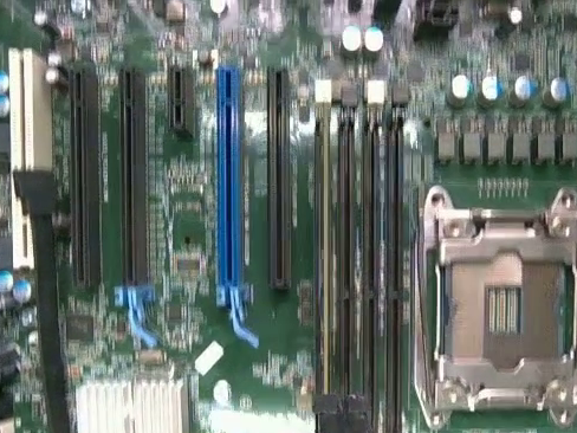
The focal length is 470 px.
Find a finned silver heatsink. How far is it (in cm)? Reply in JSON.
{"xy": [133, 432], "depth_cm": 19.5}
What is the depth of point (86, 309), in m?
0.201
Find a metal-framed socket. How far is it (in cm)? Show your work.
Pixel: (506, 308)
Opposite edges: (503, 209), (503, 408)
Size in the image = 408 − 209 = 199 px
Actual size ≈ 8.5 cm
Distance from the camera = focal length × actual size ÷ size in the image = 470 × 8.5 ÷ 199 = 20.1 cm
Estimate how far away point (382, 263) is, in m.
0.199
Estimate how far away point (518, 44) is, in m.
0.199
